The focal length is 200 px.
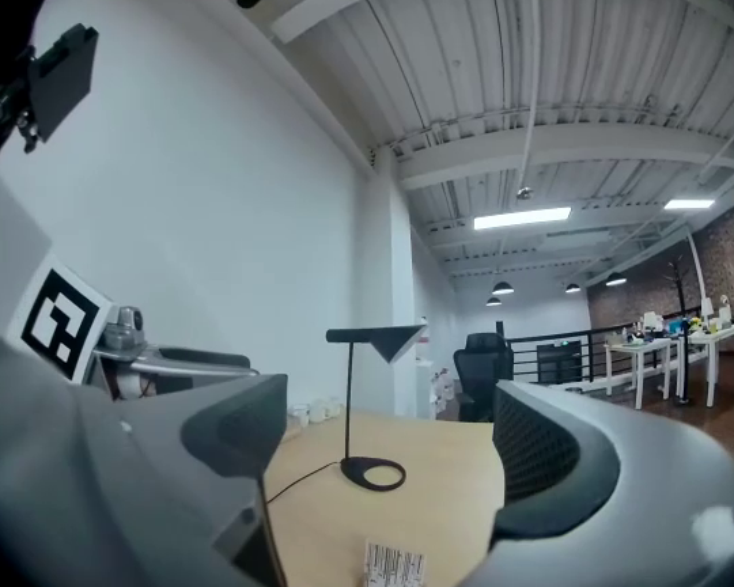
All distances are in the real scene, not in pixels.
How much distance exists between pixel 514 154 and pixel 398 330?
75.38 inches

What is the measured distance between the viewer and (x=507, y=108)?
1.121 metres

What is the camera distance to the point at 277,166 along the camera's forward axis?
925 mm

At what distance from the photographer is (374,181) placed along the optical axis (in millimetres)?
1729

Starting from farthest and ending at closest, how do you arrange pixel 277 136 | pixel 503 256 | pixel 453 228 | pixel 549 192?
1. pixel 503 256
2. pixel 453 228
3. pixel 549 192
4. pixel 277 136

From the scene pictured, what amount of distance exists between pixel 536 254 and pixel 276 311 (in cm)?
495.8

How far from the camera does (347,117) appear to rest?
4.258ft

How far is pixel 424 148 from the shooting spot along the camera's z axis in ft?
5.740

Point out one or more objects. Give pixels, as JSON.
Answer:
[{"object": "card stand", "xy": [394, 574]}]

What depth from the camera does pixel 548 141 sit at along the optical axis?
1123 mm

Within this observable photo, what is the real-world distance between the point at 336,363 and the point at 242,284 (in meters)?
0.723

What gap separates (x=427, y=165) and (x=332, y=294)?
1526 mm

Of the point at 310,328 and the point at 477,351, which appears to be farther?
the point at 477,351

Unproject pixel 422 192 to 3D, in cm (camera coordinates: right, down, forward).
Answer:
(71.9, -135.1, 248.4)

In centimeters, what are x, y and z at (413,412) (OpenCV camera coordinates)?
(38.5, 102.9, 161.3)

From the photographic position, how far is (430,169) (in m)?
1.681

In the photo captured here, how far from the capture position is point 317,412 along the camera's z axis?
893 mm

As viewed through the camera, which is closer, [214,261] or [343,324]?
[214,261]
